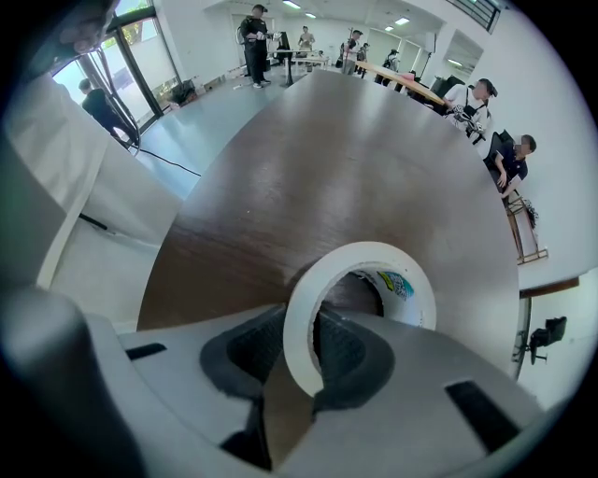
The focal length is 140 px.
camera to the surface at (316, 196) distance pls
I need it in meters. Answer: Around 0.178 m.
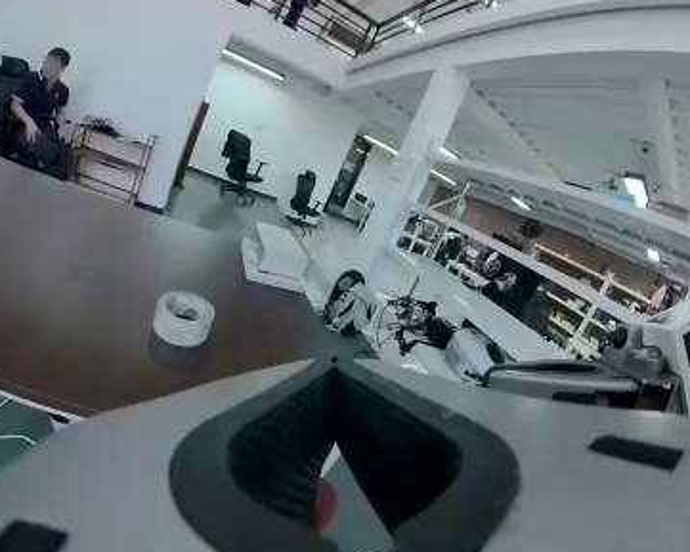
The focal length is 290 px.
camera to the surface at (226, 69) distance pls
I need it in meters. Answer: Around 4.139 m.
